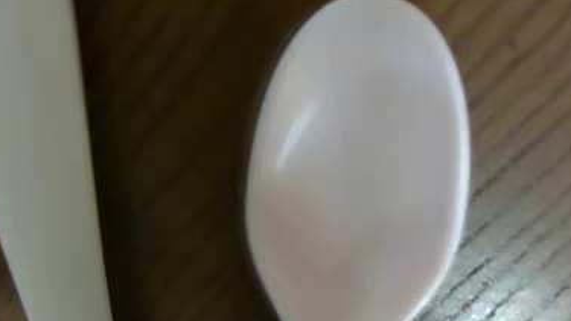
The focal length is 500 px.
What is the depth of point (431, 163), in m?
0.078
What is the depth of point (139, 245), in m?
0.086
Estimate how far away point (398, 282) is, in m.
0.085
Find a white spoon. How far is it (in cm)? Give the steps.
Pixel: (358, 171)
Endpoints: (250, 244), (457, 244)
Size in pixels = 457 - 250 = 207 px
True size: about 3.5 cm
Distance from the camera = focal length * true size / size in pixels = 500 * 3.5 / 207 = 8.5 cm
